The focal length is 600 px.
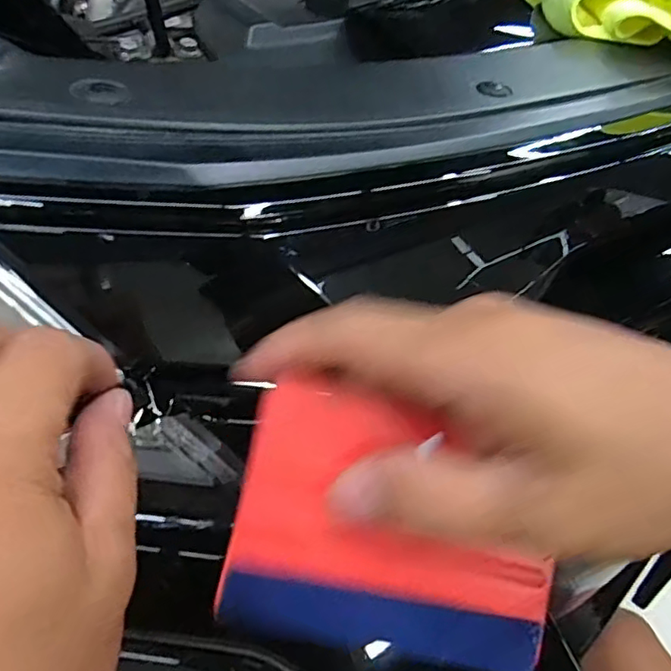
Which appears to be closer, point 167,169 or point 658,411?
point 658,411

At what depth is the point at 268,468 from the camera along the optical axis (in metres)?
0.181

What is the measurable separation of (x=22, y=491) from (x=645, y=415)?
146 mm

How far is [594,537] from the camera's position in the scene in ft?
0.496

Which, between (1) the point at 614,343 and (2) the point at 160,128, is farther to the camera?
(2) the point at 160,128

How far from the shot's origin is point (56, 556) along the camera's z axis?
0.451ft

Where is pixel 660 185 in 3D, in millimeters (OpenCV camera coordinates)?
(488, -225, 874)

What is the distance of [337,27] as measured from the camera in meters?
0.404

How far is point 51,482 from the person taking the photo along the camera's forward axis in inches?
5.58

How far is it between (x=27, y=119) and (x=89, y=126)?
21 millimetres

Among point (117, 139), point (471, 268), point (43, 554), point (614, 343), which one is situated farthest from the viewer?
point (471, 268)

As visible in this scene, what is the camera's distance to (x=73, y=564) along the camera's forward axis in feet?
0.464

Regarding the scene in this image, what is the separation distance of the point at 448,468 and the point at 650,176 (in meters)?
0.889

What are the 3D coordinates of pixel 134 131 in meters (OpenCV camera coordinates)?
(-0.077, -0.078, 0.228)

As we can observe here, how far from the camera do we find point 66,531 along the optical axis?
0.142m

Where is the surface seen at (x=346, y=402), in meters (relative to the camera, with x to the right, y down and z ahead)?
(0.003, 0.020, 0.179)

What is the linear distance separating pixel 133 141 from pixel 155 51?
148mm

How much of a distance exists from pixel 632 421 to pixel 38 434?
143 millimetres

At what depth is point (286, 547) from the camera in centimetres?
18.2

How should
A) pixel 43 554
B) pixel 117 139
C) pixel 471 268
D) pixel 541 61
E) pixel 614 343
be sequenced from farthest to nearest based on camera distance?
pixel 471 268
pixel 541 61
pixel 117 139
pixel 614 343
pixel 43 554

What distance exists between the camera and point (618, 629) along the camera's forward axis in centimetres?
65.4

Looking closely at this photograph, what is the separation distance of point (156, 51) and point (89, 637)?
310 mm

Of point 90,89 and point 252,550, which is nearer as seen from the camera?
point 252,550
